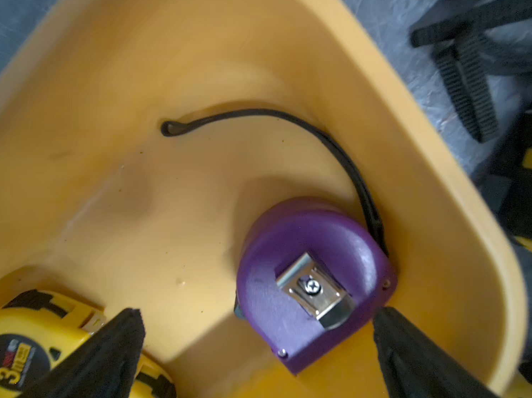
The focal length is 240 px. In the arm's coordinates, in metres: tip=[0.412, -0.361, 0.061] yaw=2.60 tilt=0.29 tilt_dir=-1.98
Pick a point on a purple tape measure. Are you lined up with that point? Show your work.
Purple tape measure: at (307, 277)
Where the gripper would land: (252, 301)
Offset right in the image ≈ 0.023 m
Offset up in the image ≈ 0.014 m
Image right, in the arm's axes = (cos(yaw), sin(yaw)) = (cos(2.60), sin(2.60)) = (-0.857, 0.516)
Image up, in the arm's axes = (-sin(yaw), cos(yaw)) = (-0.516, -0.857)
Move = offset right · image right + offset up · image up = 0.023 · (-0.857, 0.516) + 0.014 · (-0.516, -0.857) = (-0.027, 0.000) m
Goal = tip + move = (0.412, -0.361) + (-0.027, 0.000) = (0.385, -0.361) m
Distance to move = √((-0.027)² + 0.000²) = 0.027 m
Lined up (within 0.02 m)? 0.027 ≥ 0.02, so no
